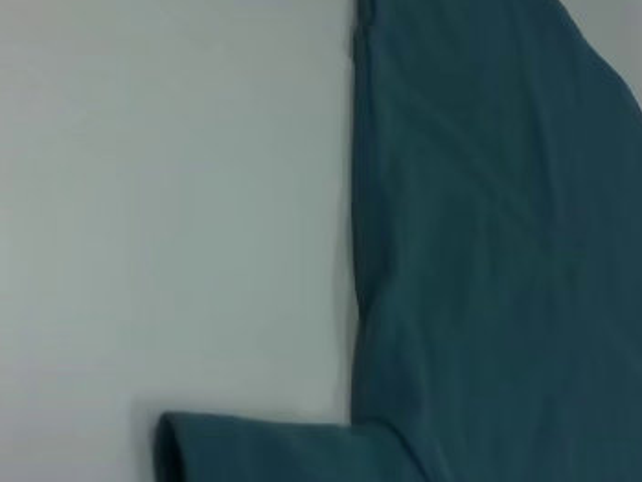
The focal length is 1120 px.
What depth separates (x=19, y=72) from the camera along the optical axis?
251mm

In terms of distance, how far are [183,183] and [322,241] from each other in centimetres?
6.0

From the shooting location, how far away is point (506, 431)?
359 millimetres

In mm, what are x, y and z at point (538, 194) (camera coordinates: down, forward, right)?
(-20, 494, 93)

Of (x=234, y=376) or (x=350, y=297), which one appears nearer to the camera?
(x=234, y=376)

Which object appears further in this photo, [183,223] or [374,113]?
[374,113]

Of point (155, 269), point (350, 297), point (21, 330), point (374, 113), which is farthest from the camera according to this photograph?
point (374, 113)

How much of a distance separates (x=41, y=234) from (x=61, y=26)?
66mm

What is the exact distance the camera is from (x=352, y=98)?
0.396 meters

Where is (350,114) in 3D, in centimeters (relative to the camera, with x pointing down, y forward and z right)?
(-4.3, 38.7, 1.0)

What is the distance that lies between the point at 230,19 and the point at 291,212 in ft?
0.225

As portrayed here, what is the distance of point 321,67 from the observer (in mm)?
388

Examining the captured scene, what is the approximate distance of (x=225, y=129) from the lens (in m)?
0.314

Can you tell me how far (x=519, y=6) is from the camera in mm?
603

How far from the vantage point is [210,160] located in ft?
0.984

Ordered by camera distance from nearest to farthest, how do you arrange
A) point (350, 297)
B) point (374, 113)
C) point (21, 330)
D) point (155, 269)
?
1. point (21, 330)
2. point (155, 269)
3. point (350, 297)
4. point (374, 113)

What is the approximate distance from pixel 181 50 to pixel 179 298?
8.8cm

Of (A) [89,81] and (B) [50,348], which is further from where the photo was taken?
(A) [89,81]

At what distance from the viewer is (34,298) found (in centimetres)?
22.0

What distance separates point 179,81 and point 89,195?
0.219 feet

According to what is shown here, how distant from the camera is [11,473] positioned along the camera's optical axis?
0.195 metres

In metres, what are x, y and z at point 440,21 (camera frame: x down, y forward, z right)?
(-0.096, 0.498, 0.051)

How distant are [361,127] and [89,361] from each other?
183 mm
